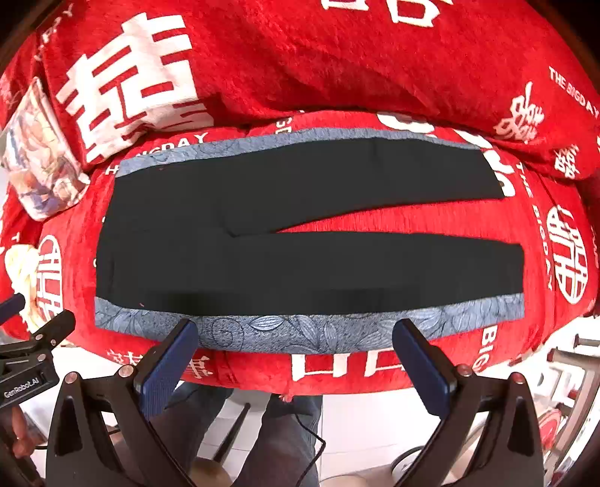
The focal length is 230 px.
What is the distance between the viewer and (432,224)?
0.326m

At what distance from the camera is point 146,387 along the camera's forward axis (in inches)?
2.42

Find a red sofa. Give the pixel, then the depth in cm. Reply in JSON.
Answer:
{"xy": [337, 75], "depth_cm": 29.8}

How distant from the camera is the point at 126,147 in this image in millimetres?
390

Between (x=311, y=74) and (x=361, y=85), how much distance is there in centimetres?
9.1

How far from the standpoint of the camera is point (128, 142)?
1.252 feet

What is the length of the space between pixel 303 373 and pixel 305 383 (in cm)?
2.1

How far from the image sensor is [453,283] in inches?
11.06

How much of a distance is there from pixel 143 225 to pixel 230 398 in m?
0.784

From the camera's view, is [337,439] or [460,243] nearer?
[460,243]

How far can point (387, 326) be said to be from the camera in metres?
0.287

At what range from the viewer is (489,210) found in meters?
0.326

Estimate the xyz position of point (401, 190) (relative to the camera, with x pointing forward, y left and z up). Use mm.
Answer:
(331, -169, 102)

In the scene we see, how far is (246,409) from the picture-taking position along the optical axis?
686 mm

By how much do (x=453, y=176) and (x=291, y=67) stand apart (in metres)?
0.340

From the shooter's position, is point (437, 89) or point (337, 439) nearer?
point (437, 89)

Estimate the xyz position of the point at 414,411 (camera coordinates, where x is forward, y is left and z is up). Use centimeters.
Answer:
(72.8, -51.3, -67.6)

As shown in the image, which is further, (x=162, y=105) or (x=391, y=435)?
(x=391, y=435)
